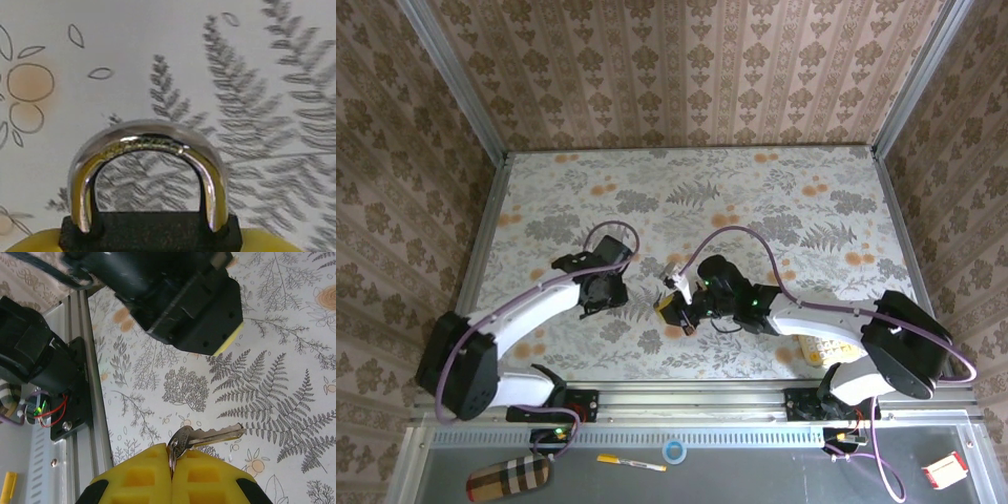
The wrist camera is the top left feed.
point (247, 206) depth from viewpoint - 15.1cm.
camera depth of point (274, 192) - 15.0cm.
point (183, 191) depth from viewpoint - 14.7cm.
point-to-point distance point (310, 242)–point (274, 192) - 2.1cm.
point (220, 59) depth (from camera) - 13.7cm.
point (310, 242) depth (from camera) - 15.6cm.
